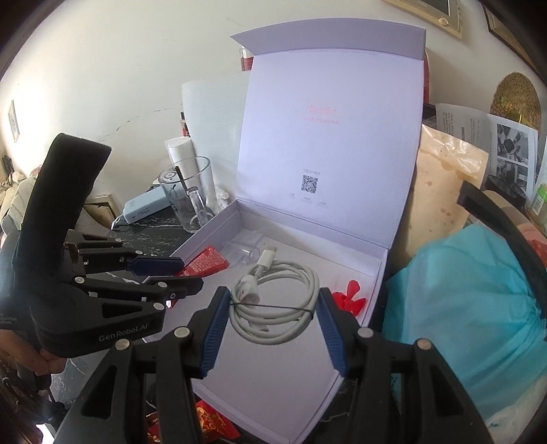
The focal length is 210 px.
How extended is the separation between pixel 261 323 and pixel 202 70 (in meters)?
0.566

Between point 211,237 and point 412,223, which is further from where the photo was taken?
point 211,237

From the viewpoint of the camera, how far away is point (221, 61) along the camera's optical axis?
1.191 feet

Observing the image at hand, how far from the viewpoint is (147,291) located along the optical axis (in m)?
0.116

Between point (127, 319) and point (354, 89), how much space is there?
0.903 ft

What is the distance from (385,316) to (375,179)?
0.493 feet

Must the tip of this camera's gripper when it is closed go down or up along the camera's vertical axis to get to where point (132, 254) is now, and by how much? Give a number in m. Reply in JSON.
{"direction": "up", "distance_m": 0.021}

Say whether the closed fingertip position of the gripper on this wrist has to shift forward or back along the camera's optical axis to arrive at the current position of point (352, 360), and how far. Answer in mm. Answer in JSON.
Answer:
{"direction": "back", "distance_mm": 67}

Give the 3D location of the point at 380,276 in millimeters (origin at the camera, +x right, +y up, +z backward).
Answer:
(111, -41, -192)

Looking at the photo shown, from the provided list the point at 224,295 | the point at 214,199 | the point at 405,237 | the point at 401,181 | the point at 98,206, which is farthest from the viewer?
the point at 98,206

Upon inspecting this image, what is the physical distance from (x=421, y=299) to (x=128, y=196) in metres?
0.969

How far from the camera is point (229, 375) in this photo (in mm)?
182

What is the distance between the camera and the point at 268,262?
0.140m

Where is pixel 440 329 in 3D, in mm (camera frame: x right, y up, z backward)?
(99, -54, -84)

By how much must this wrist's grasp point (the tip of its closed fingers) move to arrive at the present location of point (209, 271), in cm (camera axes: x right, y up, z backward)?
(-5.8, 0.5, -5.5)

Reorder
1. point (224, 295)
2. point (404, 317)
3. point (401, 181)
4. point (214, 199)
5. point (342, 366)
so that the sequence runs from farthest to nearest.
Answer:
1. point (214, 199)
2. point (401, 181)
3. point (404, 317)
4. point (224, 295)
5. point (342, 366)

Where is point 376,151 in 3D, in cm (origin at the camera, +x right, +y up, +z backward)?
(10.9, 8.9, -18.6)

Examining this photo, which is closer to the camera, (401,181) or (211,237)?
(401,181)

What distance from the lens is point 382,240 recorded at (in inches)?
8.39

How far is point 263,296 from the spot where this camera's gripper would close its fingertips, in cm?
12.1

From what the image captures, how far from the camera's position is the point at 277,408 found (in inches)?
6.05

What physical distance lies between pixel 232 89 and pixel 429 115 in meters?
0.335

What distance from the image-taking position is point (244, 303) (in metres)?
0.114

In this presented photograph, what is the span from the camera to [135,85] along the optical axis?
16.34 inches

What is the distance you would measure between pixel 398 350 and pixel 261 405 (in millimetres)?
164

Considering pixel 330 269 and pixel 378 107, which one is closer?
pixel 378 107

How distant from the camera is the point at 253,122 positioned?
0.828 ft
